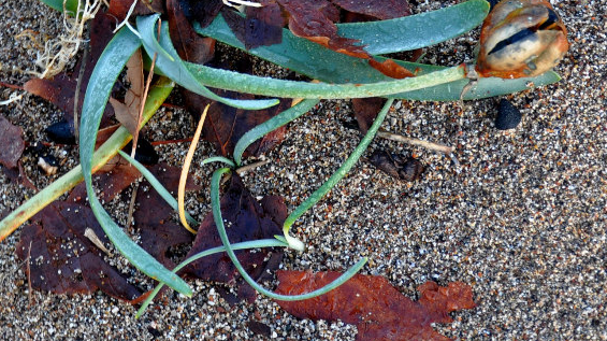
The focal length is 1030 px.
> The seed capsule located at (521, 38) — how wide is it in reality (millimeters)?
23
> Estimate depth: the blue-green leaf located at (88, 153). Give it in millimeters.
309
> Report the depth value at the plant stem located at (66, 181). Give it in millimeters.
331
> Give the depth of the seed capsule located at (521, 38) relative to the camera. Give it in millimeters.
288
